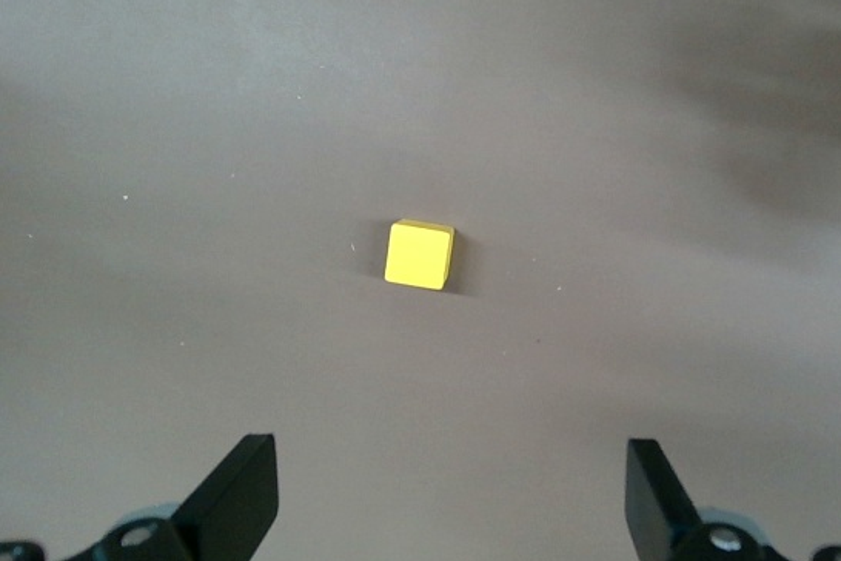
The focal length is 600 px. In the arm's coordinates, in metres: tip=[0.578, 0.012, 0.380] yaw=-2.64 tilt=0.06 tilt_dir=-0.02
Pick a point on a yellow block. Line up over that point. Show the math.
Yellow block: at (419, 253)
Spot straight below the gripper: (502, 264)
Offset right in the image ≈ -0.068 m
Offset up in the image ≈ 0.017 m
Image right, in the arm's axes = (cos(yaw), sin(yaw)) = (cos(-2.64), sin(-2.64)) = (-0.877, -0.481)
Image up, in the arm's axes = (-sin(yaw), cos(yaw)) = (0.481, -0.877)
Move = offset right · image right + offset up · image up = -0.068 · (-0.877, -0.481) + 0.017 · (0.481, -0.877) = (0.068, 0.018) m
Goal = tip + move = (0.578, 0.012) + (0.068, 0.018) = (0.646, 0.030) m
Length of the move = √(0.068² + 0.018²) = 0.070 m
Lined up to begin with (within 0.02 m)? 0.070 ≥ 0.02, so no
